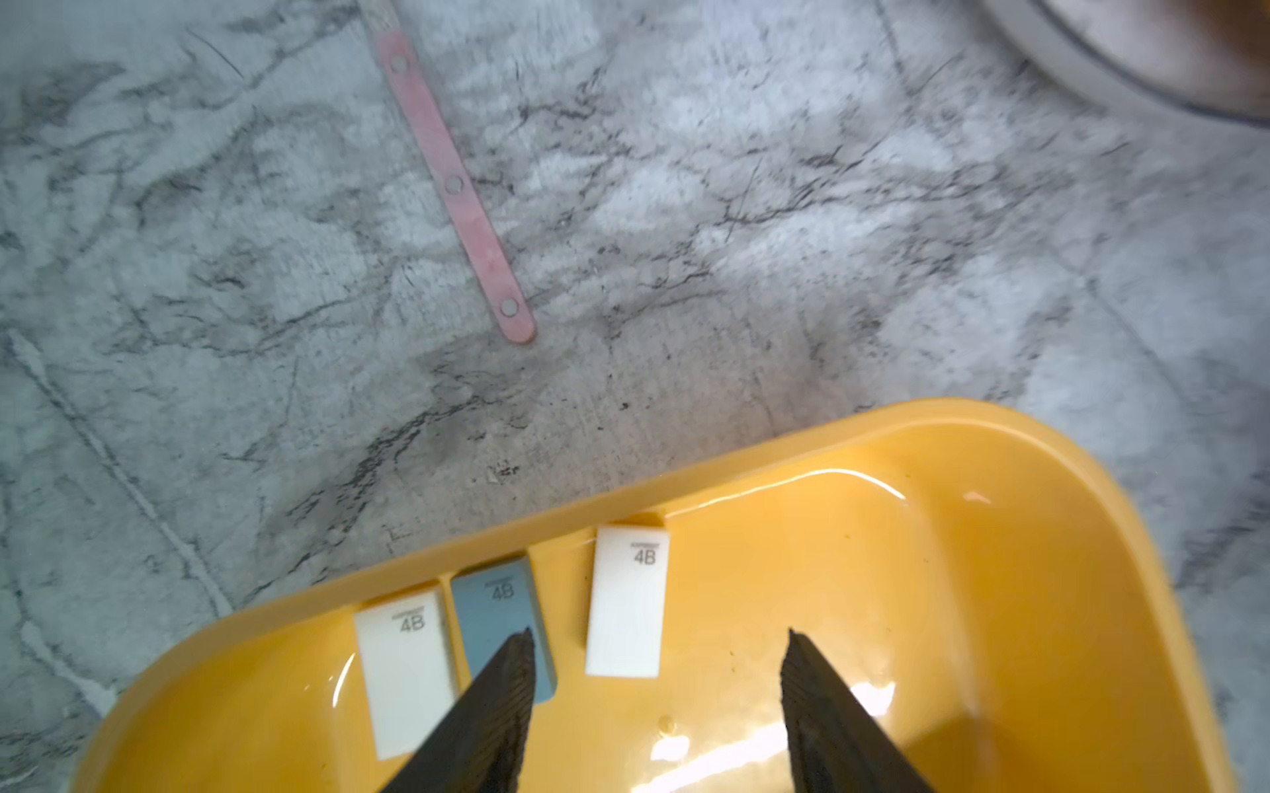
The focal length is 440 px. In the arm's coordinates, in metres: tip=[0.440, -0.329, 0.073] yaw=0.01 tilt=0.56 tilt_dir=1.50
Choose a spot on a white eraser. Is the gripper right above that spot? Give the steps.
White eraser: pixel (628, 601)
Going straight down, the gripper lands at: (642, 584)
Error right in the image ~ -0.004 m
Error up in the image ~ -0.005 m
Image right, in the arm's axes = (cos(yaw), sin(yaw)) = (cos(0.01), sin(0.01)) = (1.000, 0.010)
Image up, in the arm's axes = (-sin(yaw), cos(yaw)) = (-0.010, 1.000)
Move = error right * image right + error up * image up = -0.004 * (1.000, 0.010) + (-0.005) * (-0.010, 1.000) = (-0.004, -0.005) m
New position = tip + move = (0.440, -0.329) + (-0.004, -0.005) = (0.436, -0.334) m
Length of the move = sqrt((-0.004)**2 + (-0.005)**2) = 0.006 m
Lined up (within 0.02 m)? 0.006 < 0.02, so yes
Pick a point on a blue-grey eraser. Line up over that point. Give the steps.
Blue-grey eraser: pixel (499, 610)
Going straight down, the gripper lands at: (642, 584)
Error right in the image ~ -0.045 m
Error up in the image ~ -0.007 m
Image right, in the arm's axes = (cos(yaw), sin(yaw)) = (cos(0.01), sin(0.01)) = (1.000, 0.010)
Image up, in the arm's axes = (-sin(yaw), cos(yaw)) = (-0.010, 1.000)
Move = error right * image right + error up * image up = -0.045 * (1.000, 0.010) + (-0.007) * (-0.010, 1.000) = (-0.045, -0.007) m
New position = tip + move = (0.440, -0.329) + (-0.045, -0.007) = (0.395, -0.336) m
Length of the move = sqrt((-0.045)**2 + (-0.007)**2) = 0.046 m
Lined up already (within 0.02 m)? 0.046 >= 0.02, so no
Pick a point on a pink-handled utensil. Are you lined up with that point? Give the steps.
Pink-handled utensil: pixel (450, 178)
Going straight down, the gripper lands at: (642, 584)
Error right in the image ~ -0.066 m
Error up in the image ~ 0.129 m
Image right, in the arm's axes = (cos(yaw), sin(yaw)) = (cos(0.01), sin(0.01)) = (1.000, 0.010)
Image up, in the arm's axes = (-sin(yaw), cos(yaw)) = (-0.010, 1.000)
Move = error right * image right + error up * image up = -0.066 * (1.000, 0.010) + 0.129 * (-0.010, 1.000) = (-0.067, 0.128) m
New position = tip + move = (0.440, -0.329) + (-0.067, 0.128) = (0.373, -0.201) m
Length of the move = sqrt((-0.067)**2 + 0.128**2) = 0.144 m
Lined up (within 0.02 m)? 0.144 >= 0.02, so no
